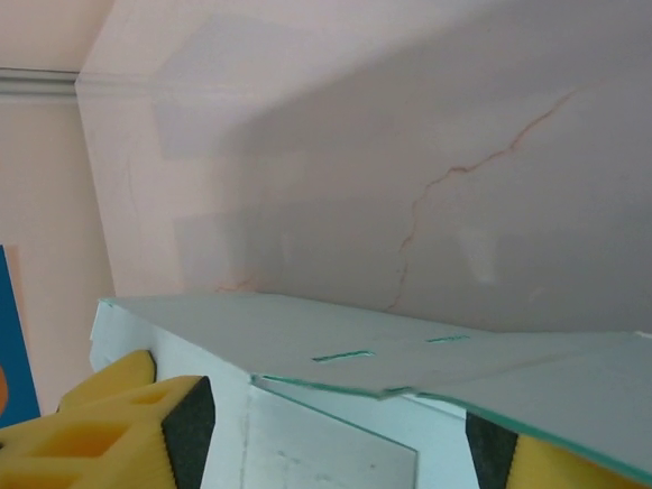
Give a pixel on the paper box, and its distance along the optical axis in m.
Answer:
(314,330), 0.156 m

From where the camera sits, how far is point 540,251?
143mm

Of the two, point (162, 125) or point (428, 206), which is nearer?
point (428, 206)

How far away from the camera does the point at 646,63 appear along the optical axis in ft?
0.365

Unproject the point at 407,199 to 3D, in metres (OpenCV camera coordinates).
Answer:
(0.034, -0.019, 0.185)

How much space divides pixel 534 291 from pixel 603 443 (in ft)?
0.305

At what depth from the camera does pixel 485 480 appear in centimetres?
8.5

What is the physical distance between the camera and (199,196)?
363 mm

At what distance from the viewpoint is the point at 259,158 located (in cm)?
27.5

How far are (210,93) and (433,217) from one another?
0.687 ft

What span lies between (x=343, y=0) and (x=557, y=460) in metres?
0.193

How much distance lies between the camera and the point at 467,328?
17.2 centimetres

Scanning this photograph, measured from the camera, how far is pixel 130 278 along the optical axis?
604mm

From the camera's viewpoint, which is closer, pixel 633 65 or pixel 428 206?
pixel 633 65

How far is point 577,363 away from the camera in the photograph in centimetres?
9.7

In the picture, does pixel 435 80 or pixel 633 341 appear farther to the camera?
pixel 435 80

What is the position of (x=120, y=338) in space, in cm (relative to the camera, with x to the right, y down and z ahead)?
(-9.3, 4.3, 20.1)

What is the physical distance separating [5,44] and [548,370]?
0.700 metres
